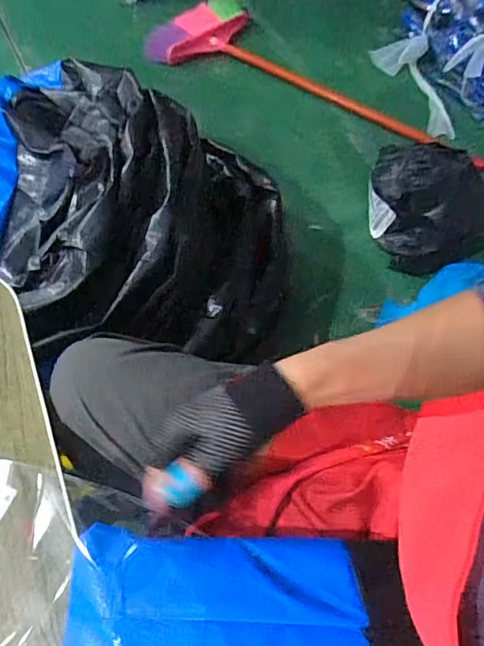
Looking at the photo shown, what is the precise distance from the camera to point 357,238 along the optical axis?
4.033ft

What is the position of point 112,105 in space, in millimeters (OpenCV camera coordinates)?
(-229, -353, 908)

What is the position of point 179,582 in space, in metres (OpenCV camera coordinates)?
(-0.043, 0.176, 0.316)

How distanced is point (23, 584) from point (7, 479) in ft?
0.28

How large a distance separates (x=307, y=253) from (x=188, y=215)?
1.341 feet

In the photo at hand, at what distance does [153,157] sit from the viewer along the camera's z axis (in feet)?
2.70

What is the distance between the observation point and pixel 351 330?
1.06m

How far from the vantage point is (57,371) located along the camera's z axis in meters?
0.43

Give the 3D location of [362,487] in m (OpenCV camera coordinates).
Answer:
(0.099, 0.146, 0.431)

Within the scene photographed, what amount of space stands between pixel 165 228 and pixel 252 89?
0.90 m

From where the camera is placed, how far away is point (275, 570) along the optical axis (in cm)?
33.4

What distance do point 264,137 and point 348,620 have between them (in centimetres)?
132.4

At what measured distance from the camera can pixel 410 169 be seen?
1095mm

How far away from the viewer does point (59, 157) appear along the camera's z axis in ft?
2.95

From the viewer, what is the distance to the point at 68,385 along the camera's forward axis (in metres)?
0.43

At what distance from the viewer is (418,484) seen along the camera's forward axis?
0.32 m

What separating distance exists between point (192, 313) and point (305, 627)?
53.3 cm

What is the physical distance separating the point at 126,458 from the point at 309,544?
0.16 metres
